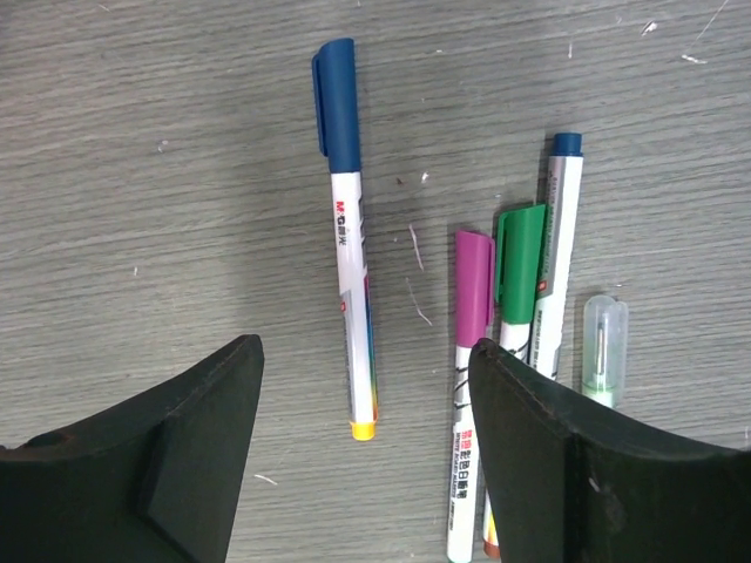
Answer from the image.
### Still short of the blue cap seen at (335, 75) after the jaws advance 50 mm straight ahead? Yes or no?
Yes.

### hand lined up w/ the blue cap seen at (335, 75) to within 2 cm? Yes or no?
No.

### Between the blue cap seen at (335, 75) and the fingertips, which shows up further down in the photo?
The fingertips.

